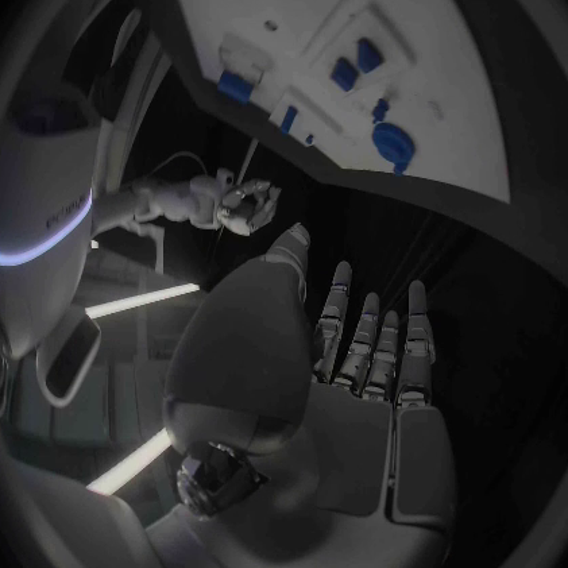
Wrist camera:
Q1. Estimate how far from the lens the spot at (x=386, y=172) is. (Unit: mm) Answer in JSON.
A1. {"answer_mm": 303}

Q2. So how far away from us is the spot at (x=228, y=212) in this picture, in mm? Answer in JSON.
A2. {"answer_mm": 414}

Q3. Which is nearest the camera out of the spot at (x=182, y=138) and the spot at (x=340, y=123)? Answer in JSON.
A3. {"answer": "spot at (x=340, y=123)"}

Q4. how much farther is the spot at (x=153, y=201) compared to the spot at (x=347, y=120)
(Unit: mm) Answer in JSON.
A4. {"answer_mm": 255}

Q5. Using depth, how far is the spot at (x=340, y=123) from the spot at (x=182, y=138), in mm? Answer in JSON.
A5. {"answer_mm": 1306}

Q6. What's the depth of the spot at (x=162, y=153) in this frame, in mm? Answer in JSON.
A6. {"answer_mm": 1068}

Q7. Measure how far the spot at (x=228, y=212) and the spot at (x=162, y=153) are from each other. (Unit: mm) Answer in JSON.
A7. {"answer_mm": 1197}

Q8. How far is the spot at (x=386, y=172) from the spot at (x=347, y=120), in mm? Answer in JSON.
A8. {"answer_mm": 133}

